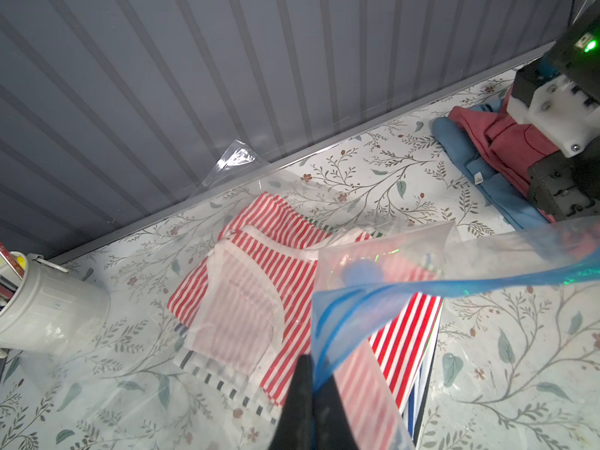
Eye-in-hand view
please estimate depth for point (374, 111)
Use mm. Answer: 481 mm
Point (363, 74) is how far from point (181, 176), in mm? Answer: 353 mm
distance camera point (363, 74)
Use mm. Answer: 418 mm
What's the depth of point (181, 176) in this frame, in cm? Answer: 45.4 cm
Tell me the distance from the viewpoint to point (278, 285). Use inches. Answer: 12.3 in
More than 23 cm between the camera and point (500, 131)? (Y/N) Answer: Y
